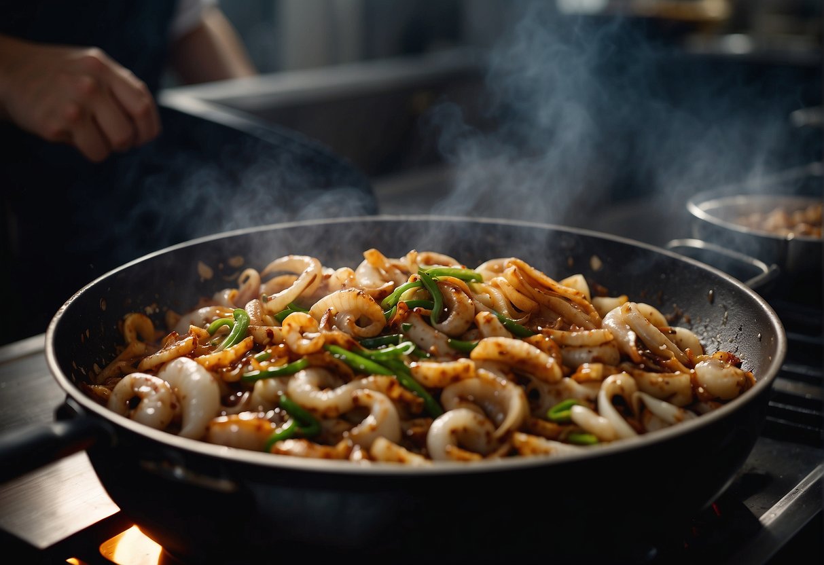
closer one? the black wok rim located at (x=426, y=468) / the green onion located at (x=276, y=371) The closer one is the black wok rim.
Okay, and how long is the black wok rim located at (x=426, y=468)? 11.9 inches or so.
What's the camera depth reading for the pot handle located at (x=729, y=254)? That's 29.5 inches.
